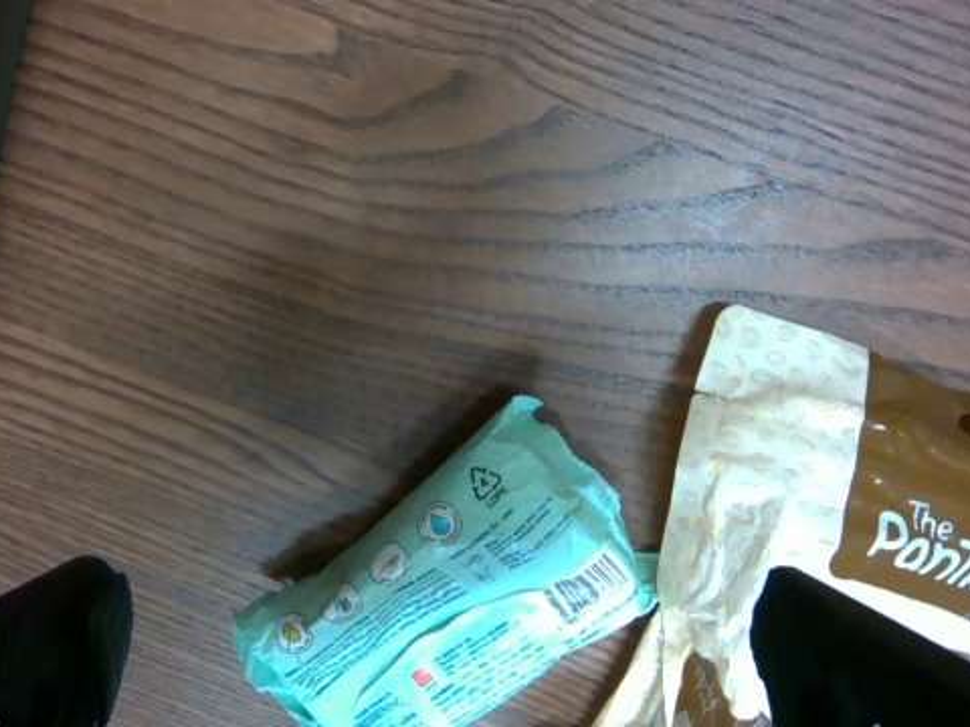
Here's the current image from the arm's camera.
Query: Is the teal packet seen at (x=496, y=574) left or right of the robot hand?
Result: Hmm, right.
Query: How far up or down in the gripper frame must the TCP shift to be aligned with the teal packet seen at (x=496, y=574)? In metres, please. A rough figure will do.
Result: For the arm to point straight at the teal packet seen at (x=496, y=574), its up/down shift in the gripper's own frame is 0.07 metres down.
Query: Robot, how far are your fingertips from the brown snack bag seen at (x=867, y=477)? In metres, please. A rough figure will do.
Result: I estimate 0.14 metres.
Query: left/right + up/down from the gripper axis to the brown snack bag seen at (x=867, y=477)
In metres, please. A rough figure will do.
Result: It's 0.12 metres to the right and 0.03 metres down.
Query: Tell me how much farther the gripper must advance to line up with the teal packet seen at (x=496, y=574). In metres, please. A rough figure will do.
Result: Roughly 0.08 metres.
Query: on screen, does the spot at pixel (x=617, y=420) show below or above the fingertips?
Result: In the shot, the spot at pixel (x=617, y=420) is above the fingertips.
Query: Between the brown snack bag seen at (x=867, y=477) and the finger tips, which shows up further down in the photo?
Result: In the photo, the finger tips appear further down.
